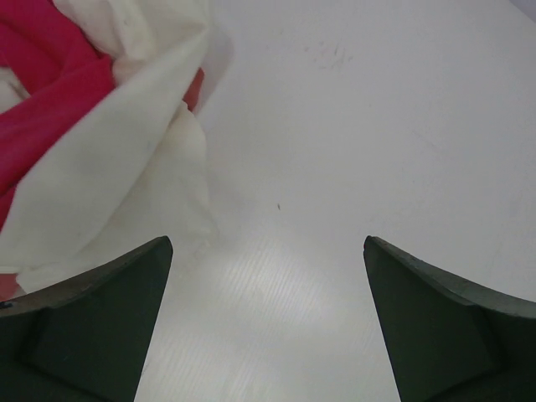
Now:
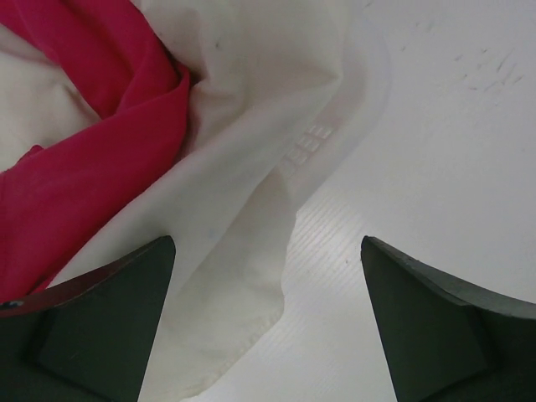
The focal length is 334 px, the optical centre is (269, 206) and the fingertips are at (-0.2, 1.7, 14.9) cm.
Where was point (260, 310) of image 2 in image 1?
[198, 226]
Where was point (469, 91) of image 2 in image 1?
[320, 70]
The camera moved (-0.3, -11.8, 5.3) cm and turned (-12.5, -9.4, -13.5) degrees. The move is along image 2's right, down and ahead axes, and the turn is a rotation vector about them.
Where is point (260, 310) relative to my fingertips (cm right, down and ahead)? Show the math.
Same point in image 1: (198, 226)
Lens distortion: small
Without the rotation = (198, 226) rotated by (12.5, 9.4, 13.5) degrees = (259, 143)
Disparity in y = 143 - 310 = -167 px
Pixels from centre = 143 - 206 = -63 px
Depth = (focal length · move down - pixels from centre · move ahead) / disparity = (334 · (-11.8) - (-63) · 5.3) / (-167) = (-3941.2 - (-333.9)) / (-167) = -3607.3 / (-167) = 21.6 cm
Right of the camera = (x - centre x) · depth / focal length = (260 - 269) · 21.6 / 334 = -0.6 cm
Down from the camera = (y - centre y) · depth / focal length = (310 - 206) · 21.6 / 334 = 6.7 cm
From the fingertips = (right, down, depth) - fingertips = (-0.6, 6.7, 21.6) - (-0.2, 1.7, 14.9) = (-0.4, 5.0, 6.7) cm
If I closed now, would that point be between the fingertips? no
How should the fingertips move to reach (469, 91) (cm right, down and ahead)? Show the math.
Same point in image 1: (320, 70)
Lens distortion: small
Without the rotation = (320, 70) rotated by (12.5, 9.4, 13.5) degrees = (434, -8)
Disparity in y = -8 - 91 = -99 px
Pixels from centre = -8 - 206 = -214 px
Depth = (focal length · move down - pixels from centre · move ahead) / disparity = (334 · (-11.8) - (-214) · 5.3) / (-99) = (-3941.2 - (-1134.2)) / (-99) = -2807 / (-99) = 28.4 cm
Right of the camera ≈ 17.2 cm
Down from the camera ≈ -9.8 cm
From the fingertips = (right, down, depth) - fingertips = (17.2, -9.8, 28.4) - (-0.2, 1.7, 14.9) = (17.4, -11.5, 13.5) cm
If I closed now, would that point be between the fingertips? no
